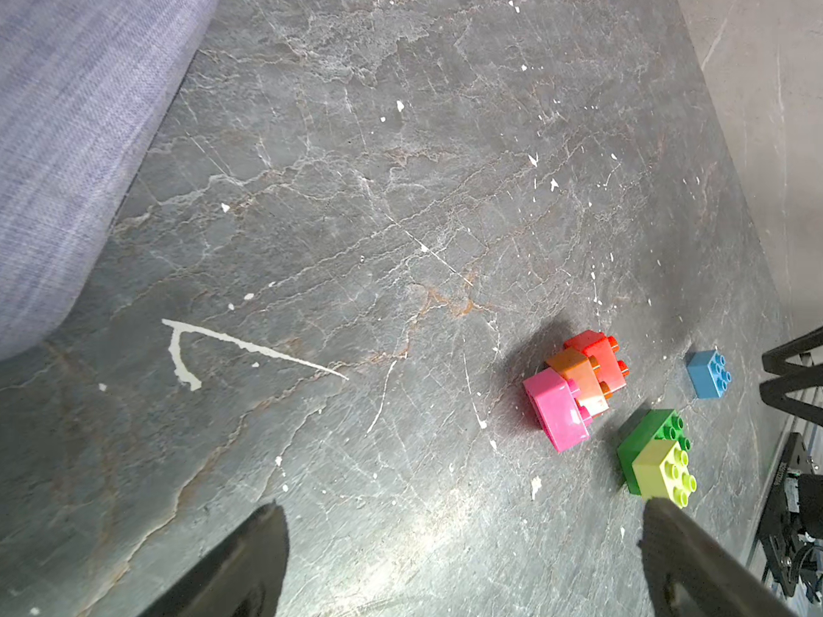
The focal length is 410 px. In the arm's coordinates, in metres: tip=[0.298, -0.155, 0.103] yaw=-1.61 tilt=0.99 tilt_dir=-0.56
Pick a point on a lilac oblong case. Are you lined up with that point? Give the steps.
Lilac oblong case: at (9, 138)
Where the gripper would land if lowered vertically: (327, 499)
Gap right in the image ≈ -0.103 m
Gap up in the image ≈ 0.083 m
Image right, in the arm's axes = (cos(yaw), sin(yaw)) = (cos(-1.61), sin(-1.61)) = (-0.039, -0.999)
Image up, in the arm's axes = (-sin(yaw), cos(yaw)) = (0.999, -0.039)
Move = gap right * image right + gap up * image up = -0.103 * (-0.039, -0.999) + 0.083 * (0.999, -0.039) = (0.087, 0.100) m
New position = tip + move = (0.298, -0.155) + (0.087, 0.100) = (0.385, -0.055) m
Length of the move = sqrt(0.087^2 + 0.100^2) = 0.133 m
Lined up (within 0.02 m)? 0.133 >= 0.02, so no
